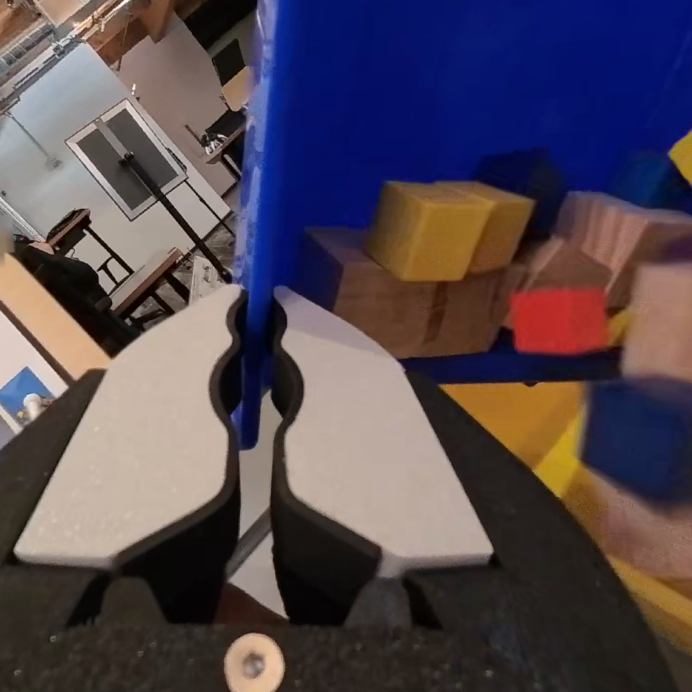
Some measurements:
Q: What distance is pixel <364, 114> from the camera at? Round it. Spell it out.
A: eighteen centimetres
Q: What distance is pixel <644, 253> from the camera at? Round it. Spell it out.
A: twenty-one centimetres
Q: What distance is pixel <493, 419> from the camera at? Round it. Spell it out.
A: twenty-nine centimetres
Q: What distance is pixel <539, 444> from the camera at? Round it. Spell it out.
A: twenty-nine centimetres
